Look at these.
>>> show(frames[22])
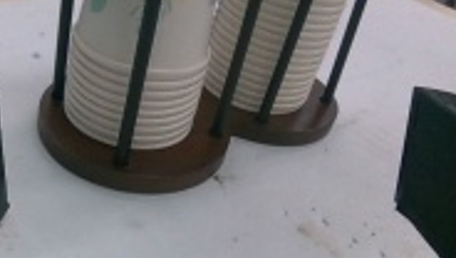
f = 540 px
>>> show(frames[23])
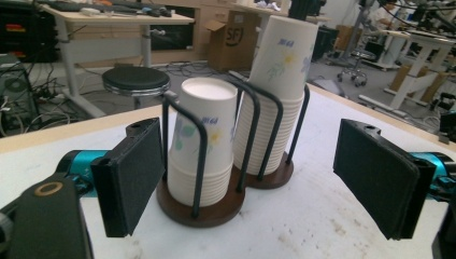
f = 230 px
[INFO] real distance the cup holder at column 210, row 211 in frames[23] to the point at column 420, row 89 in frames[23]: 3412 millimeters.
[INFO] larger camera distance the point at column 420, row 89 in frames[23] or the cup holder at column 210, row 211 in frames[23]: The point at column 420, row 89 in frames[23].
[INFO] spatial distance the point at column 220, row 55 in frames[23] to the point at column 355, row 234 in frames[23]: 2571 millimeters.
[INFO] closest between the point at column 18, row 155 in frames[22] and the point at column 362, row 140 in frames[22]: The point at column 18, row 155 in frames[22].
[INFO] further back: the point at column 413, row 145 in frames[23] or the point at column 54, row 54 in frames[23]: The point at column 54, row 54 in frames[23].
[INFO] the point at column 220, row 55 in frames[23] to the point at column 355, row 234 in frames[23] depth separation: 2375 millimeters.
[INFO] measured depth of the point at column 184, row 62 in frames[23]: 2855 millimeters.
